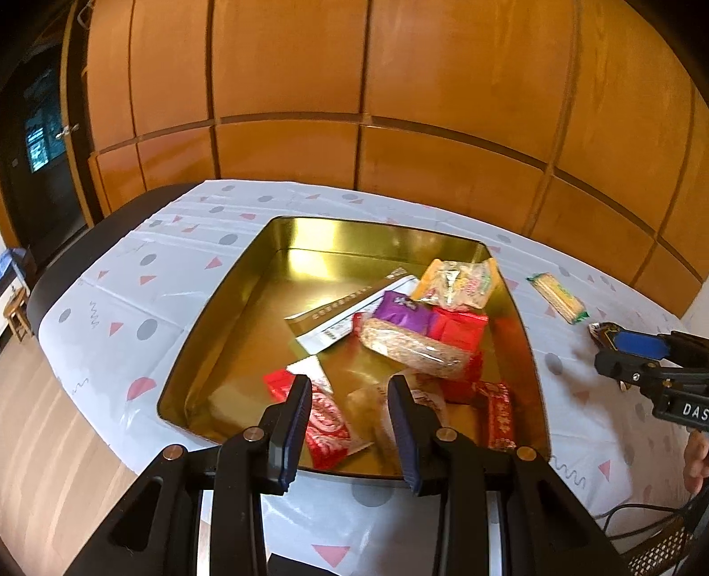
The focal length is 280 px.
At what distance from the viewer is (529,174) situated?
430 mm

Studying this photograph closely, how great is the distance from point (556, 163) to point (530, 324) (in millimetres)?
359

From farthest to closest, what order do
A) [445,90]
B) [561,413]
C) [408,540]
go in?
[445,90] → [561,413] → [408,540]

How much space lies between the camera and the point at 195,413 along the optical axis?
17.9 centimetres

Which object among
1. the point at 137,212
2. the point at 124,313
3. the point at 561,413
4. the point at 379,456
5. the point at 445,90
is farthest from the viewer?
the point at 137,212

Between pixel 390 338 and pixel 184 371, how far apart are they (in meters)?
0.17

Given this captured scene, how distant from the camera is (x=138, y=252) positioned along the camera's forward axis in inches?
14.35

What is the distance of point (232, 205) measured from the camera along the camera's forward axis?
481mm

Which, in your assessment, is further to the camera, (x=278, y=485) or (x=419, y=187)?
(x=419, y=187)

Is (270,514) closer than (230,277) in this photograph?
Yes

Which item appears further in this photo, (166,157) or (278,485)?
(166,157)

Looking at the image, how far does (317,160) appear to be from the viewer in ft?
1.80

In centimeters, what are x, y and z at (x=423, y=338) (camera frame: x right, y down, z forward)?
(5.4, 3.9, 20.8)

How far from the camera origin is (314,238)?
352 mm

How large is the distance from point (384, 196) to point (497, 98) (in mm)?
318

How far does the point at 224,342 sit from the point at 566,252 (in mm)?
676

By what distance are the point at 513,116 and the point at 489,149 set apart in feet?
0.29

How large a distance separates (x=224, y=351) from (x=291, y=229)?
0.18m

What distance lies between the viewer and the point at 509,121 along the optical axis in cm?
38.1

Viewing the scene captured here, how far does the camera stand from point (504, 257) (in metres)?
0.40

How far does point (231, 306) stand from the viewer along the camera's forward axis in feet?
0.82

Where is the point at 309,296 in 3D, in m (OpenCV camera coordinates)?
(-0.049, 0.009, 0.299)

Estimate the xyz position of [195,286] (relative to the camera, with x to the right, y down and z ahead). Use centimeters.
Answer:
(-20.0, -0.5, 30.6)
